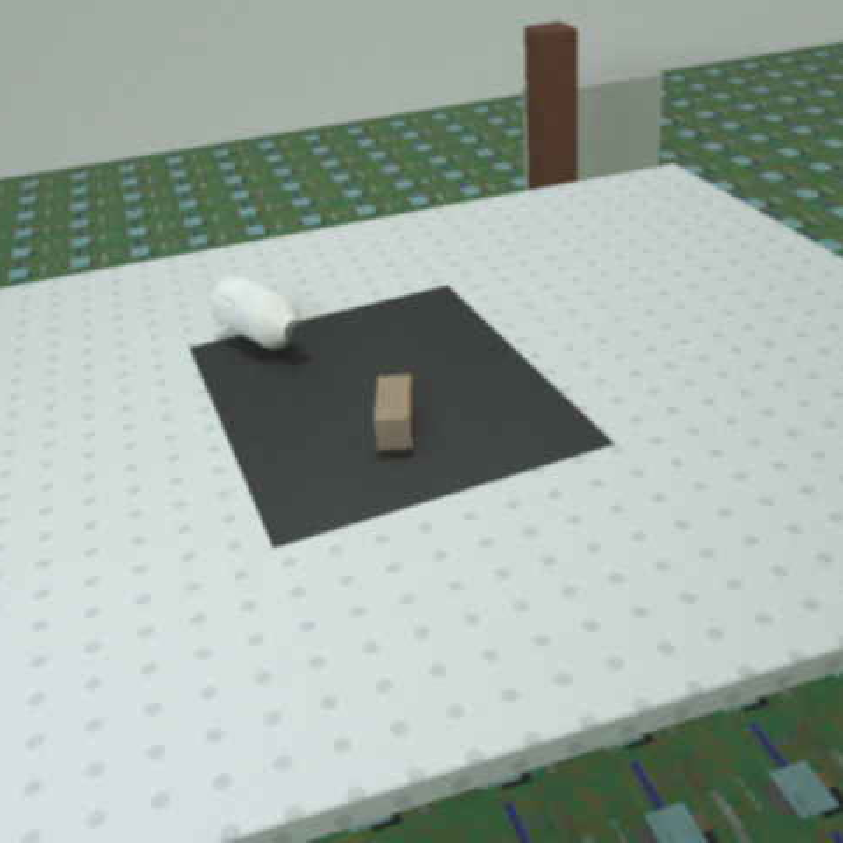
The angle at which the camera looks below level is 32°.
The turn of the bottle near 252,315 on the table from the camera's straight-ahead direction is 39°.
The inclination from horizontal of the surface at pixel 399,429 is 89°.
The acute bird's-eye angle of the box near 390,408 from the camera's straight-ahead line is 3°.
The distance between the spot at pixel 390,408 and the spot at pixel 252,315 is 285 mm.
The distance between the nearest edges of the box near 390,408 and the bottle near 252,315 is 163 mm.
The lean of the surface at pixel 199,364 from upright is 88°.
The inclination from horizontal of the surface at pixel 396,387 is 0°.
